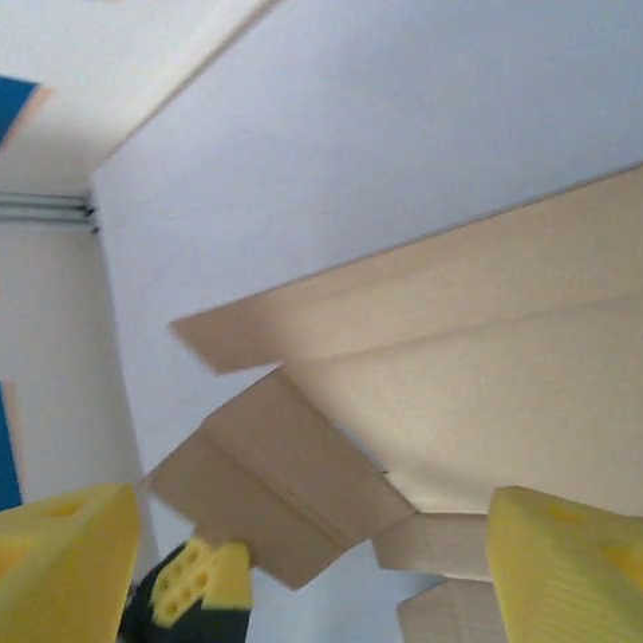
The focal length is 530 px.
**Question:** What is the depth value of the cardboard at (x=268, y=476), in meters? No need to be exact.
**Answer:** The depth of the cardboard at (x=268, y=476) is 0.31 meters.

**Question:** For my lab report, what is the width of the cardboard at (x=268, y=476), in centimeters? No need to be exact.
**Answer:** The breadth of the cardboard at (x=268, y=476) is about 9 centimeters.

